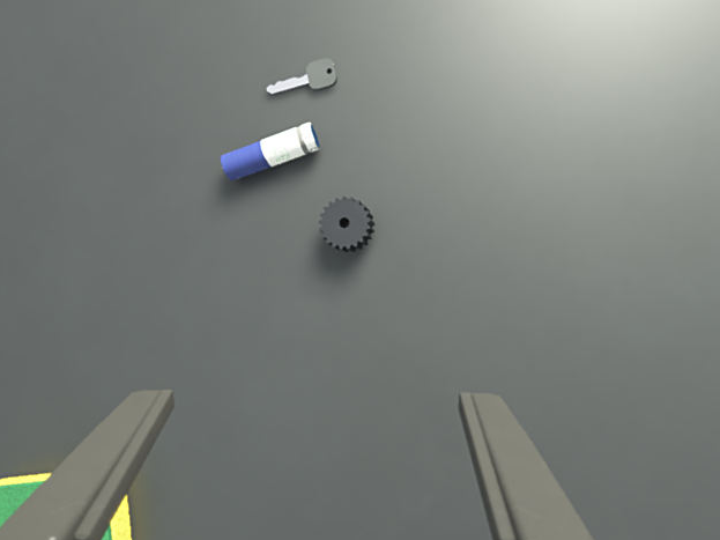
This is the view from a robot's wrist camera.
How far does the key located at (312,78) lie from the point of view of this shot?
About 38.1 centimeters from the camera.
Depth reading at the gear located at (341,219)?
It's 35.7 centimeters away.
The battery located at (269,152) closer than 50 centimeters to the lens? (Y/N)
Y
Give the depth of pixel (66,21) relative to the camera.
Roughly 42.6 centimeters.
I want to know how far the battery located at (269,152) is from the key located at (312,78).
Around 6.2 centimeters.
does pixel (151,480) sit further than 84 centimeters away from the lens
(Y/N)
N
